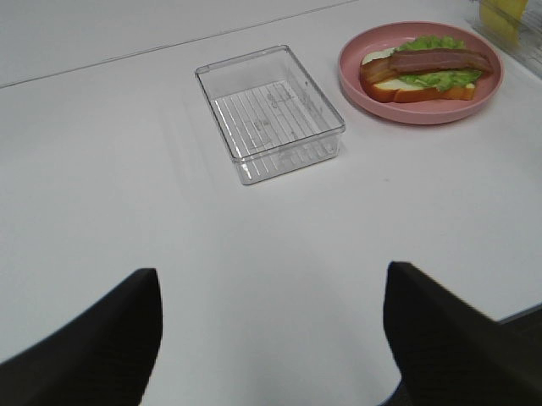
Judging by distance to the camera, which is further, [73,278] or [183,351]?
[73,278]

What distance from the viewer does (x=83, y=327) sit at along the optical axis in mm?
85

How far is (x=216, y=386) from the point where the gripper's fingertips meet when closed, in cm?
25.8

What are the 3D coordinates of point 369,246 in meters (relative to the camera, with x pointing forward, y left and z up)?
(0.414, -0.099, -0.061)

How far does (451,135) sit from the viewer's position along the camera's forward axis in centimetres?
50.7

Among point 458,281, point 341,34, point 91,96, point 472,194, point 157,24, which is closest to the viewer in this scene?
point 458,281

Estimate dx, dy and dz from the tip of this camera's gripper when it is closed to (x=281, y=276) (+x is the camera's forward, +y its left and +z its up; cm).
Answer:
(27.9, -1.2, -5.6)

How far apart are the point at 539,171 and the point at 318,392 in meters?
0.339

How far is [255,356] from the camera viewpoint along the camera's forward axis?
0.353 m

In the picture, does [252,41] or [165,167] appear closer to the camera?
[165,167]

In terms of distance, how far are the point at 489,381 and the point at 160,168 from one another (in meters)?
0.473

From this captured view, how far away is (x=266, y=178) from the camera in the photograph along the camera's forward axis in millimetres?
482

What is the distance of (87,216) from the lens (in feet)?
1.532

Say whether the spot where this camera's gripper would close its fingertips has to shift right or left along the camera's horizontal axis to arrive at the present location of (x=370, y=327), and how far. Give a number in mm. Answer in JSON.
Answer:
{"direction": "right", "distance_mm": 87}

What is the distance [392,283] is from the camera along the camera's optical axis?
112 mm

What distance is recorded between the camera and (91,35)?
73.2 centimetres

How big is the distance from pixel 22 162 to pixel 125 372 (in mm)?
523

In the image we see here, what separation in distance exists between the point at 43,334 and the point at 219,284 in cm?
16.2

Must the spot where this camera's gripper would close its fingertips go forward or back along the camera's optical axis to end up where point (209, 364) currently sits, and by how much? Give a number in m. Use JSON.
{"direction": "forward", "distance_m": 0.230}

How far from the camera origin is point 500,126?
1.677 feet

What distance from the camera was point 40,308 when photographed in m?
0.397

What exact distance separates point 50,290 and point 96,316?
1.221 feet

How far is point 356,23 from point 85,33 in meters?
0.468

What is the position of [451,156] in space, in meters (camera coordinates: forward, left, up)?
(0.485, -0.210, 0.032)

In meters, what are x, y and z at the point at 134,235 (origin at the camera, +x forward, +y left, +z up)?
(0.445, 0.144, -0.054)

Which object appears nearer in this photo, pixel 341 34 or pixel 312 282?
pixel 312 282

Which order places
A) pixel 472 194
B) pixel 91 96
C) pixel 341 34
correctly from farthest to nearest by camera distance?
pixel 341 34
pixel 91 96
pixel 472 194
